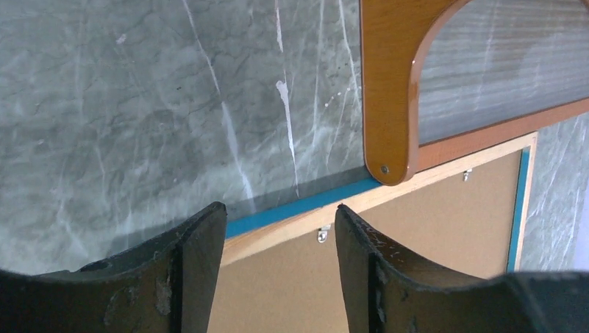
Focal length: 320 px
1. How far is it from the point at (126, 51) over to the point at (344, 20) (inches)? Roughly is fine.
Roughly 5 inches.
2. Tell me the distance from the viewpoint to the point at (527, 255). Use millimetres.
Roughly 471 millimetres.
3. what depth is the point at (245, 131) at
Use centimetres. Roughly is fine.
Roughly 19 centimetres.
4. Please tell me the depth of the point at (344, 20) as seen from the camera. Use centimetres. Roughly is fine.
Roughly 21 centimetres.
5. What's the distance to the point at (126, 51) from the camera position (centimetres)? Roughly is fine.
Roughly 15 centimetres.
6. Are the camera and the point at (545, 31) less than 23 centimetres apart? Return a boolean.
False
